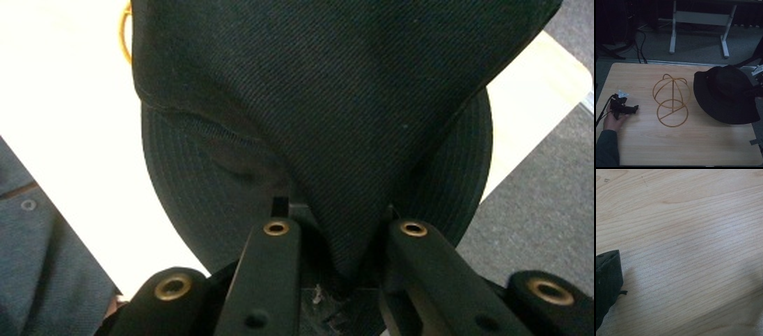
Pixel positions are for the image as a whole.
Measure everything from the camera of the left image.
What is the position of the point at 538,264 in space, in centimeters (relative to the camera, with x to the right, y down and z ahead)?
(81.3, 32.4, 101.4)

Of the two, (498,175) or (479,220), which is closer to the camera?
(498,175)

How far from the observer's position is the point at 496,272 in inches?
39.64

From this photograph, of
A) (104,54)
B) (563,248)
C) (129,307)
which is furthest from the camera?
(563,248)

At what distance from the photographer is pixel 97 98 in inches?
14.78

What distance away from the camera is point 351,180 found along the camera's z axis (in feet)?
0.26

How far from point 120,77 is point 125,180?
0.13 metres

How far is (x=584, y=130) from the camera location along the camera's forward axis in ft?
3.60

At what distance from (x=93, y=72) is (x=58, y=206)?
6.69 inches

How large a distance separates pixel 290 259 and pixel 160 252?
32.9cm

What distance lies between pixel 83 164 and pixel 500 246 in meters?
1.18

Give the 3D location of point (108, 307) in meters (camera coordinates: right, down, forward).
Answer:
(-0.255, 0.190, 0.410)

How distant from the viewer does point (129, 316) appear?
0.170 feet

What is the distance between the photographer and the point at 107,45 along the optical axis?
38.8 cm

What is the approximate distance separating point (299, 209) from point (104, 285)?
431 mm

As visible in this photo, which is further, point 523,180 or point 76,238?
point 523,180

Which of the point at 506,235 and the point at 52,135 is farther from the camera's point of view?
the point at 506,235

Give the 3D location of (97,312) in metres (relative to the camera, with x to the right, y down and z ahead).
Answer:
(-0.264, 0.193, 0.401)

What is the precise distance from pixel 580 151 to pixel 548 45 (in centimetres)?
96.7

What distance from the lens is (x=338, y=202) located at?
81mm

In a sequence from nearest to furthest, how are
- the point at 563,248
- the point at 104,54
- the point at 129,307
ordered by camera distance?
the point at 129,307
the point at 104,54
the point at 563,248

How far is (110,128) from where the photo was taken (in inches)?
14.55

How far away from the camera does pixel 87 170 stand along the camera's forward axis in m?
0.36
